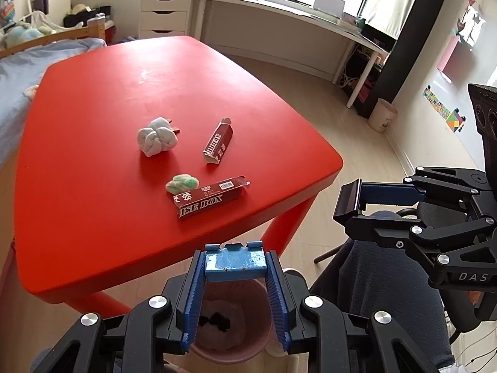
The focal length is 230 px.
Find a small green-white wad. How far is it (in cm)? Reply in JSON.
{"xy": [182, 183], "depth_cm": 26.3}
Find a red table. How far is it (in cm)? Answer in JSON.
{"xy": [112, 128], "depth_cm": 32.5}
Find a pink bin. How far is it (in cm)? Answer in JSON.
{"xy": [229, 323], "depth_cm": 59.4}
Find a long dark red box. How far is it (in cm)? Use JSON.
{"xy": [211, 198], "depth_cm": 26.3}
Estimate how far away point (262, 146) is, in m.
0.356
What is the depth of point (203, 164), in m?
0.310
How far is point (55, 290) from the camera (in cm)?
17.7
